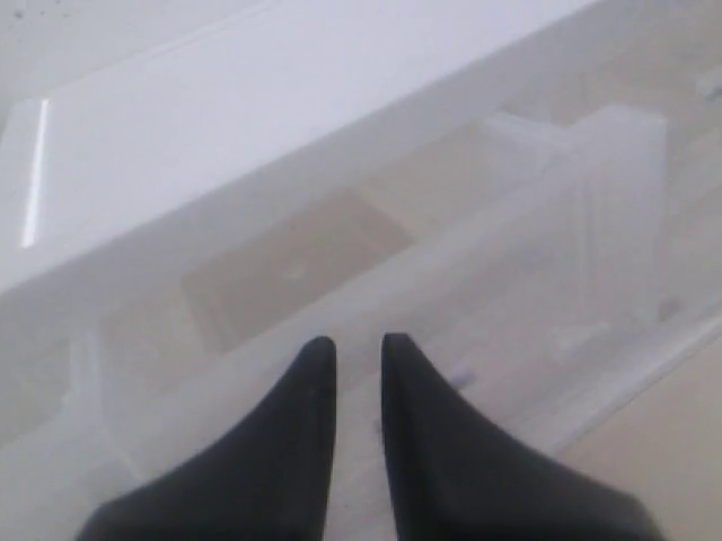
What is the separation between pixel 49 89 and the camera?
0.335m

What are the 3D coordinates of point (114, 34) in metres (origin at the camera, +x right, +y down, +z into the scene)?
(-0.148, -0.128, 0.340)

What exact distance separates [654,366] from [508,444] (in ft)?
1.065

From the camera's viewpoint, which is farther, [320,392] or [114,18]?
[114,18]

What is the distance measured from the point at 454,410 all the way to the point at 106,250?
0.116m

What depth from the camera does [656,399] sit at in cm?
33.2

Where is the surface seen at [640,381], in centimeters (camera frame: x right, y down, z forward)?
(17.2, 8.3, 34.2)

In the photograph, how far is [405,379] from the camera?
0.297ft

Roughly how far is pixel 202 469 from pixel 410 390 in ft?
0.111

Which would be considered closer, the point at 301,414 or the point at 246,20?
the point at 301,414

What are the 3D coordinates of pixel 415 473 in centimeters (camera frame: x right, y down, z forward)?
(0.6, 2.5, 6.1)

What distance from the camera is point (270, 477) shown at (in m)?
0.062

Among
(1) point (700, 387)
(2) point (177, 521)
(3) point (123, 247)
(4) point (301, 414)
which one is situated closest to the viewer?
(2) point (177, 521)

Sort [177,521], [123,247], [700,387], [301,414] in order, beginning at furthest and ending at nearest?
[700,387] → [123,247] → [301,414] → [177,521]

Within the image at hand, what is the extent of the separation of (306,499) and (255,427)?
1.3cm

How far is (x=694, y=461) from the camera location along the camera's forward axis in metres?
0.298

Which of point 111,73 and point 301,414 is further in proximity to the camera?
point 111,73

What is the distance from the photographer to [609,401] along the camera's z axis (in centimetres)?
33.7

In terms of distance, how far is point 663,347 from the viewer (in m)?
0.355

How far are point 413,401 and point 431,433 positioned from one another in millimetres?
10

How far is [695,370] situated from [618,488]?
9.5 centimetres

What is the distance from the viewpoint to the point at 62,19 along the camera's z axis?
322mm

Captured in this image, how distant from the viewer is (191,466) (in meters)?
0.067
